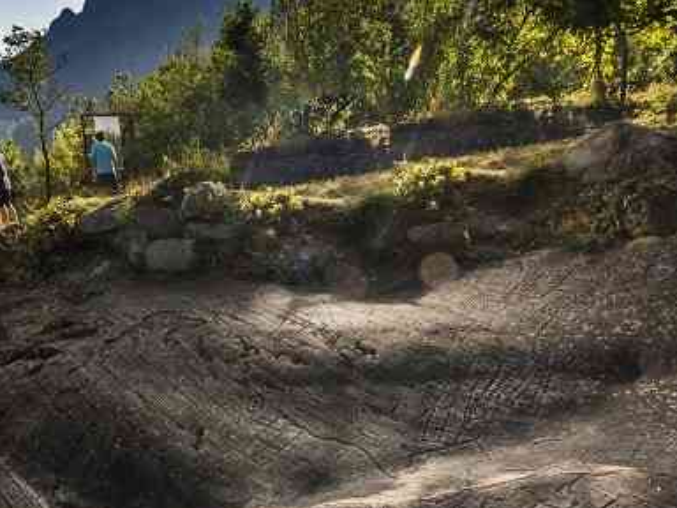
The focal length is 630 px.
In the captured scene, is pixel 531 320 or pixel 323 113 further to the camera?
pixel 323 113

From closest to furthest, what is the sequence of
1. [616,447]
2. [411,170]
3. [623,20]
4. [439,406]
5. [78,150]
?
[616,447], [439,406], [411,170], [623,20], [78,150]

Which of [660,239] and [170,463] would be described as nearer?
[170,463]

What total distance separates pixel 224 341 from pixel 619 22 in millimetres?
20971

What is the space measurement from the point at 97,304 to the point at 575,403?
7.29m

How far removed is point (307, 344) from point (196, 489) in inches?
100.0

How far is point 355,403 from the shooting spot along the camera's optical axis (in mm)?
7553

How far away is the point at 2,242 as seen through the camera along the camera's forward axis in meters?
12.3

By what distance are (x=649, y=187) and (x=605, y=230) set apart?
0.89 metres

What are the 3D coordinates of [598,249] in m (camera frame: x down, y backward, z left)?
(-0.05, -9.74, -3.91)

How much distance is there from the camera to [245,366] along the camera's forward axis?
8233 mm

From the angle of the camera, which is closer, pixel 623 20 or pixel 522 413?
pixel 522 413

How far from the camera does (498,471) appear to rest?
6059 mm

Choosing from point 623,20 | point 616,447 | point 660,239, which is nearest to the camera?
point 616,447

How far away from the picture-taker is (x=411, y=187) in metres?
11.9

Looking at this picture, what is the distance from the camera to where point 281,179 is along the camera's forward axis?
2245cm

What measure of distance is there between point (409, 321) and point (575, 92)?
24581 millimetres

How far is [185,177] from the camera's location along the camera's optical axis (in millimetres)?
13242

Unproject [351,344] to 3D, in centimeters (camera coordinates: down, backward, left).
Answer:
(123, -842, -17)

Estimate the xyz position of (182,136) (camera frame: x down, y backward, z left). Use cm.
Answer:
(-560, -3018, 754)

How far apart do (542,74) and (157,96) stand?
62.2 ft

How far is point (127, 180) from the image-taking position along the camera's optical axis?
25.2 m

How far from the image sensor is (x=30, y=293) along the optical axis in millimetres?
10950
